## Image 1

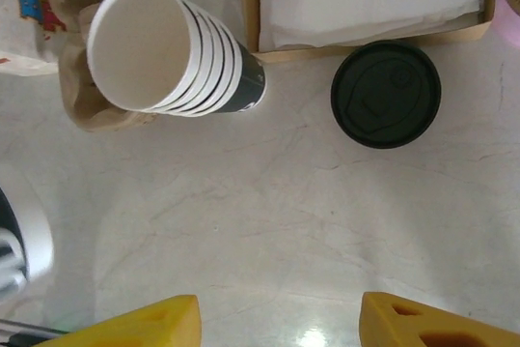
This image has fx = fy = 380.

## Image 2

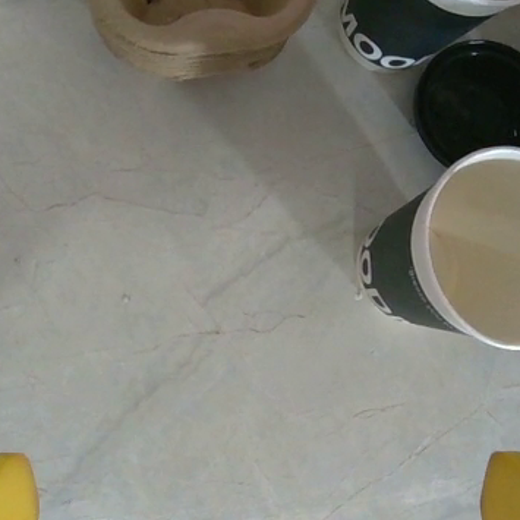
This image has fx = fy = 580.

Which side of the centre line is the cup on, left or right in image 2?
right
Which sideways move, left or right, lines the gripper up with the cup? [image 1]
left
